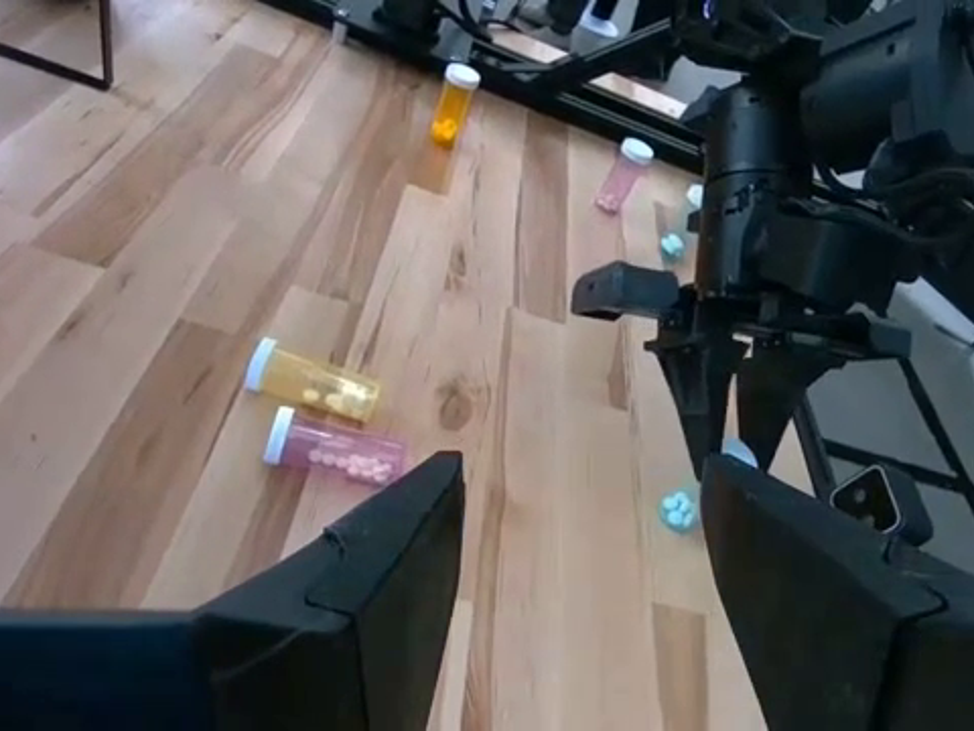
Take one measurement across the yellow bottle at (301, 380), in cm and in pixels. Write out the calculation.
Actual span ≈ 6.4 cm
Edges: (252, 360), (372, 410)
Apparent span = √((372 - 252)² + (410 - 360)²) = 130 px
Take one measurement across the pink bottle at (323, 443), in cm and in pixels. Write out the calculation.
Actual span ≈ 6.5 cm
Edges: (270, 433), (404, 460)
Apparent span = √((404 - 270)² + (460 - 433)²) = 137 px
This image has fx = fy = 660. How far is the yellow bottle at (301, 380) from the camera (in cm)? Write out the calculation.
Distance = focal length · actual span / apparent span = 660 · 6.4 / 130 = 32.5 cm
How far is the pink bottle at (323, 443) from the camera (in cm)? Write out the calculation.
Distance = focal length · actual span / apparent span = 660 · 6.5 / 137 = 31.3 cm
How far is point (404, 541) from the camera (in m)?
0.072
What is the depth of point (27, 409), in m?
0.285
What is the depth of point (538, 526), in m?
0.345
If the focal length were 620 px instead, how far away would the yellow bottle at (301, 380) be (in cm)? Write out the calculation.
Distance = focal length · actual span / apparent span = 620 · 6.4 / 130 = 30.5 cm
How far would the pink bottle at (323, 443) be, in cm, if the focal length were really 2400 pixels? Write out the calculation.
Distance = focal length · actual span / apparent span = 2400 · 6.5 / 137 = 113.9 cm
